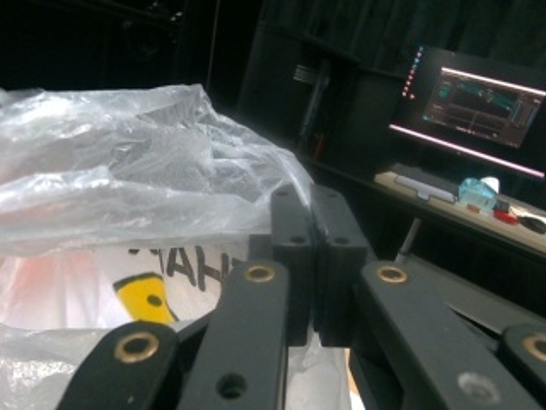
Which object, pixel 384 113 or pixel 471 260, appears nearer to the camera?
pixel 471 260

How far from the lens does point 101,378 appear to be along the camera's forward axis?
51mm

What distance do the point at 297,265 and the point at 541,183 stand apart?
162.0cm

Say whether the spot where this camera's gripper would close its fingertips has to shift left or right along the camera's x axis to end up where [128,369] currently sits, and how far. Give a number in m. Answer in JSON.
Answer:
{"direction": "left", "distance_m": 0.030}

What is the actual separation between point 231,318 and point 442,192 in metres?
1.342

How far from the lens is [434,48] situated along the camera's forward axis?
145.5 centimetres

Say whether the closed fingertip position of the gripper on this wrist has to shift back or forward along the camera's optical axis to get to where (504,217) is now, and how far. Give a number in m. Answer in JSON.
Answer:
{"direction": "forward", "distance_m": 1.030}

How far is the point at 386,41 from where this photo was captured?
1.901m

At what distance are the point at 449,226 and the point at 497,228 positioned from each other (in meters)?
0.145

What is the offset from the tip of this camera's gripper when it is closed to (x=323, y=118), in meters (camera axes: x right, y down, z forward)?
(0.276, -0.496, 1.992)

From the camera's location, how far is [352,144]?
2.007m

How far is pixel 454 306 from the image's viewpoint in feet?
5.189

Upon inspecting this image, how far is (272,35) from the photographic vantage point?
60.66 inches

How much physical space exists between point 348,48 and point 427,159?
789 millimetres

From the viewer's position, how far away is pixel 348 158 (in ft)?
6.656

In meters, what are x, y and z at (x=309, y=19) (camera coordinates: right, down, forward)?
(0.210, -1.060, 2.113)

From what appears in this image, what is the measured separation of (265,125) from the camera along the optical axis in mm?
1800

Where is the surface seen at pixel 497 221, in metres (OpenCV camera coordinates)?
(0.688, 0.050, 1.130)

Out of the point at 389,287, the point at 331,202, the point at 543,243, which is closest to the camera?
the point at 389,287

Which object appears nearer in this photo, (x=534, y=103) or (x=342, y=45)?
(x=534, y=103)

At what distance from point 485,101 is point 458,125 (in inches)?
4.86

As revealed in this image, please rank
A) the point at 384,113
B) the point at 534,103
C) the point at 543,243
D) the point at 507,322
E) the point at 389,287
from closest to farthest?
the point at 389,287
the point at 543,243
the point at 534,103
the point at 507,322
the point at 384,113

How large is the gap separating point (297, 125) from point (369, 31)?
61.5cm

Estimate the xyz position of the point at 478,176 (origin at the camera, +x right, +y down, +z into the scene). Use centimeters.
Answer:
(84.0, -11.5, 150.7)

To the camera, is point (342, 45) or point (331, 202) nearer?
point (331, 202)

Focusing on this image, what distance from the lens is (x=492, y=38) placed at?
1.654 m

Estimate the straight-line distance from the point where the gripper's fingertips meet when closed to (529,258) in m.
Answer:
1.080
